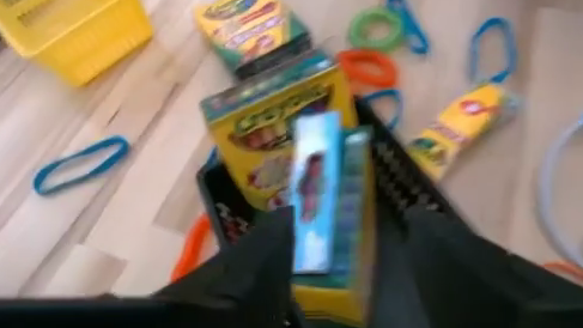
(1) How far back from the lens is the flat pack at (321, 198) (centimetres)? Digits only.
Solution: 15.0
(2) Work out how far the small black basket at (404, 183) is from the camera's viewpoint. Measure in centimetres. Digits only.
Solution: 21.6
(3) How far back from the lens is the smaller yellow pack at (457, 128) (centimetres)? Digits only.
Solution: 24.6
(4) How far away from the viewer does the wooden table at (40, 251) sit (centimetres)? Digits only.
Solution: 28.8
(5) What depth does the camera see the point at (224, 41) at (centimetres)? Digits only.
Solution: 33.0
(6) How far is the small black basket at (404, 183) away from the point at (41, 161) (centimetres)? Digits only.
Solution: 29.6
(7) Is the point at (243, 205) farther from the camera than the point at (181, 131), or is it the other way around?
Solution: point at (181, 131)
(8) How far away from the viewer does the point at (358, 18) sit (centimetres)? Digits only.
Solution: 34.6
